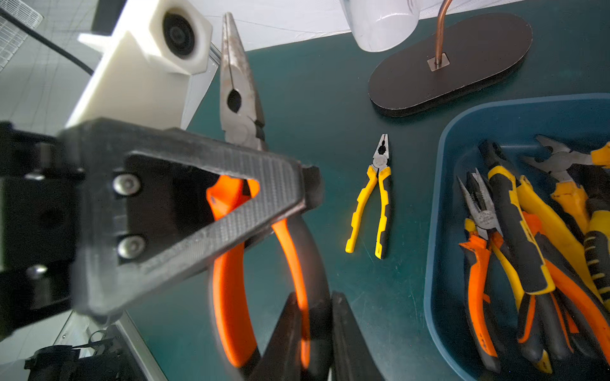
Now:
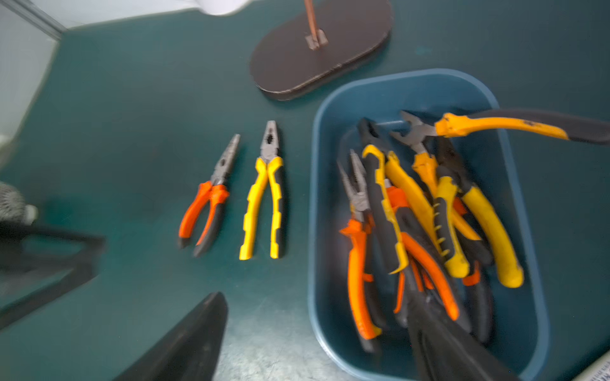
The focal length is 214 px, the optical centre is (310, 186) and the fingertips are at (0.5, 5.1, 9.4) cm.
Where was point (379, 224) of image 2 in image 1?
[515, 243]
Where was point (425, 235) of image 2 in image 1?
[570, 267]
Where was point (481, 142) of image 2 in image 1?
out of view
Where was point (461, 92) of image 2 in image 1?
out of view
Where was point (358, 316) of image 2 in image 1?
[478, 330]
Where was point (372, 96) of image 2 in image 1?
[505, 118]
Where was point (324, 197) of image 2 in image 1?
[440, 210]
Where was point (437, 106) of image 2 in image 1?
[589, 133]
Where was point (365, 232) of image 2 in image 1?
[489, 250]
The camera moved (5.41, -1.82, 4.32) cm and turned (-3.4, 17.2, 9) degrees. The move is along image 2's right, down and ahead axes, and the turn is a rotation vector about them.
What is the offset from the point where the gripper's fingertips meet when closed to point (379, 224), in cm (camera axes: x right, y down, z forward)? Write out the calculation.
Match in image 1: (515, 243)
Lens distortion: small
Corrected for the turn = (515, 243) rotated by (3.4, -17.2, -9) degrees = (420, 198)
Disparity in x = 420 − 379 = 41 px
Pixels from centre = 420 − 310 = 110 px
Depth = (focal length × move right − pixels from centre × move ahead) / disparity = (214 × 5.41 − 110 × 4.32) / 41 = (1157.74 − 475.2) / 41 = 682.54 / 41 = 16.6 cm
Right of the camera ≈ 5.3 cm
Down from the camera ≈ 2.8 cm
From the fingertips = (right, down, depth) − fingertips = (5.3, 2.8, 16.6) − (0.5, 5.1, 9.4) = (4.8, -2.3, 7.2) cm
Between the fingers? no
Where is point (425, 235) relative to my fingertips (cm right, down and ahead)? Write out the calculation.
Match in image 1: (570, 267)
Lens distortion: small
Corrected for the turn = (570, 267) rotated by (3.4, -17.2, -9) degrees = (454, 209)
Disparity in x = 454 − 425 = 29 px
Pixels from centre = 454 − 310 = 144 px
Depth = (focal length × move right − pixels from centre × move ahead) / disparity = (214 × 5.41 − 144 × 4.32) / 29 = (1157.74 − 622.08) / 29 = 535.66 / 29 = 18.5 cm
Right of the camera ≈ 9.8 cm
Down from the camera ≈ 4.0 cm
From the fingertips = (right, down, depth) − fingertips = (9.8, 4.0, 18.5) − (0.5, 5.1, 9.4) = (9.3, -1.1, 9.1) cm
Between the fingers? no
